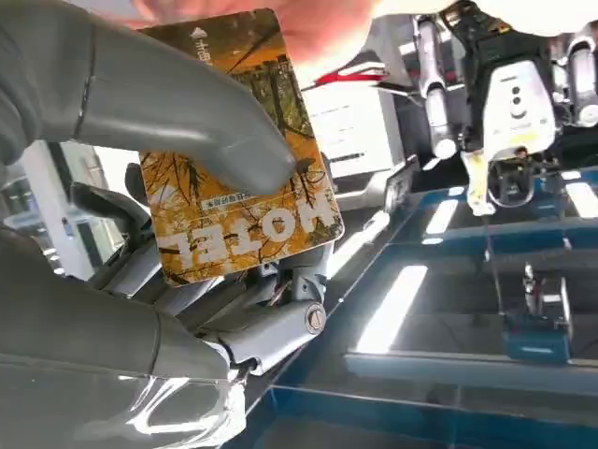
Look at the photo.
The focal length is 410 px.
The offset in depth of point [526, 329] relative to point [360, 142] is -5.8 m.
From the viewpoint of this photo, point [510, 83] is 1.6 m away.
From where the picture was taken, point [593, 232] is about 3.7 m away.
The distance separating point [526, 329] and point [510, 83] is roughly 1.1 m.
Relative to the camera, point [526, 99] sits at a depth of 1.7 m.
